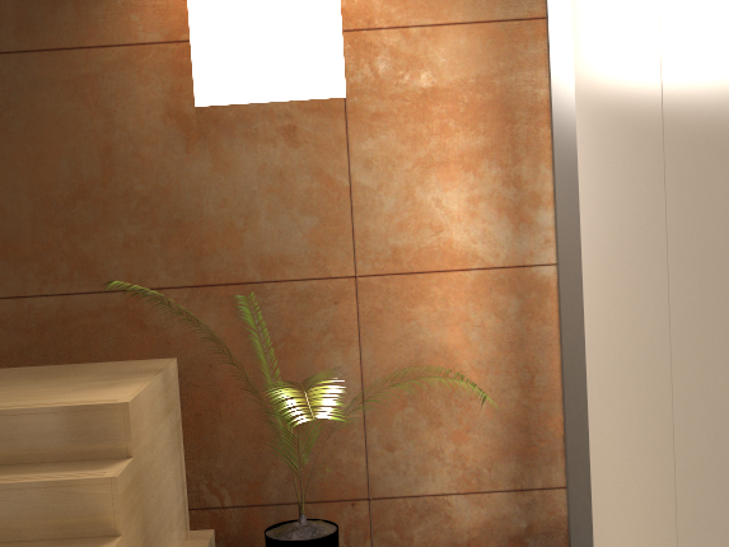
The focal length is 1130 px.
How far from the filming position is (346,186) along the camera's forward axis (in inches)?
178

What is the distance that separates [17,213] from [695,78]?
324 cm

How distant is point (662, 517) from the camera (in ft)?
7.48

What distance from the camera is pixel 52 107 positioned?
177 inches

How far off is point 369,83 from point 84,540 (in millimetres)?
2125

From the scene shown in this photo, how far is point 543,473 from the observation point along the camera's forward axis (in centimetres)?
460

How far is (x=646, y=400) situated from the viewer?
235 cm

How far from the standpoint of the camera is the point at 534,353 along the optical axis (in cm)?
457

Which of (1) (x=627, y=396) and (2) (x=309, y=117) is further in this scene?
(2) (x=309, y=117)

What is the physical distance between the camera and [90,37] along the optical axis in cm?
447

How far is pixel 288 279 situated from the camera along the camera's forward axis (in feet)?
14.9

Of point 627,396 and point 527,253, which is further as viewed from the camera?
point 527,253

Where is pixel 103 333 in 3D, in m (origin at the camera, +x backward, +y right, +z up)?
(-4.54, -1.06, -0.25)

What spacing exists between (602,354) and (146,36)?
8.23ft

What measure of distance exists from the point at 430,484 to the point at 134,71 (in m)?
2.04

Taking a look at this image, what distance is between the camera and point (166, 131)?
449cm

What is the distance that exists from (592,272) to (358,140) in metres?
1.86

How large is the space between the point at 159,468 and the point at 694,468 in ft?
7.88

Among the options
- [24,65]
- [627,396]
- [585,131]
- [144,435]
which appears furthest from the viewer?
[24,65]

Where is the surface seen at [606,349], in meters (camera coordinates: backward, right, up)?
(-2.71, 0.58, -0.18)

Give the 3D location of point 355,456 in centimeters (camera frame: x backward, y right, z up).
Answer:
(-459, -4, -75)

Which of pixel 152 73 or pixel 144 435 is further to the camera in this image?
pixel 152 73

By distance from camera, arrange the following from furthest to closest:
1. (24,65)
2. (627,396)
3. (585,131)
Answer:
(24,65), (585,131), (627,396)
